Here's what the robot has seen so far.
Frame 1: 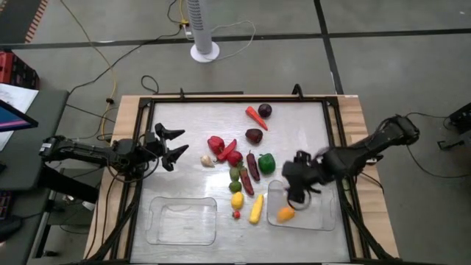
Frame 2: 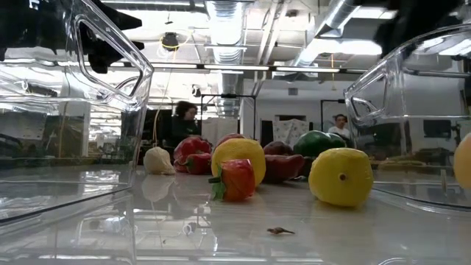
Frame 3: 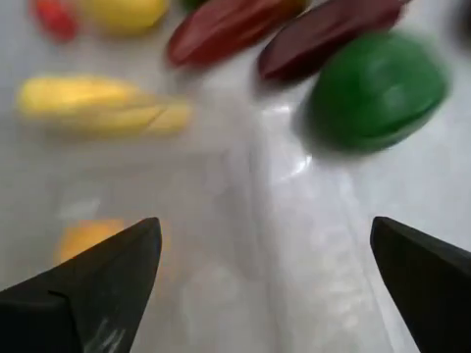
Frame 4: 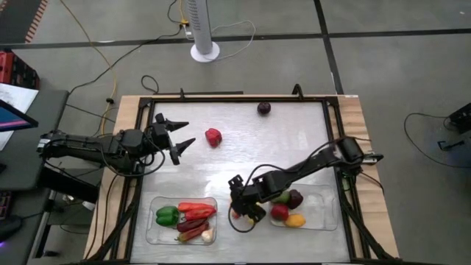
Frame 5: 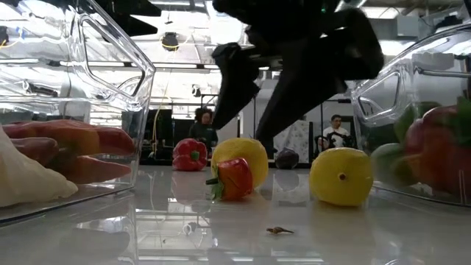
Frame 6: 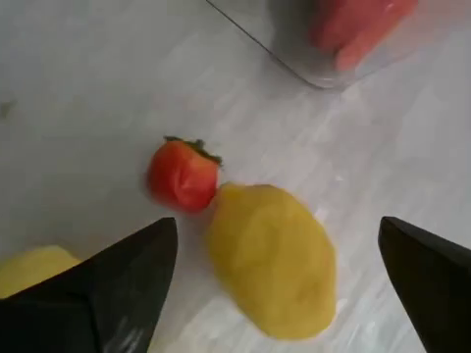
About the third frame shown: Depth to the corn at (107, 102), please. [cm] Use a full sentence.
The estimated depth of the corn at (107, 102) from the camera is 23.4 centimeters.
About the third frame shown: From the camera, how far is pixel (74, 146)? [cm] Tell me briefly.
The camera sees pixel (74, 146) at a depth of 26.5 centimeters.
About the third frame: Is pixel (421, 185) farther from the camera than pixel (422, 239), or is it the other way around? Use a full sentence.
Seen from the camera, of pixel (421, 185) and pixel (422, 239) the further one is pixel (421, 185).
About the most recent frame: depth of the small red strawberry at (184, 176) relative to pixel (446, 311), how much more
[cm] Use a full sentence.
The small red strawberry at (184, 176) is more remote from the camera than pixel (446, 311) by 5.5 centimeters.
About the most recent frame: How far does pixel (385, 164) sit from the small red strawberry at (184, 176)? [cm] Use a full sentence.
A straight line from the small red strawberry at (184, 176) to pixel (385, 164) would be 11.4 centimeters long.
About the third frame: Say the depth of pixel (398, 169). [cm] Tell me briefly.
The distance between the lens and pixel (398, 169) is 25.5 centimeters.
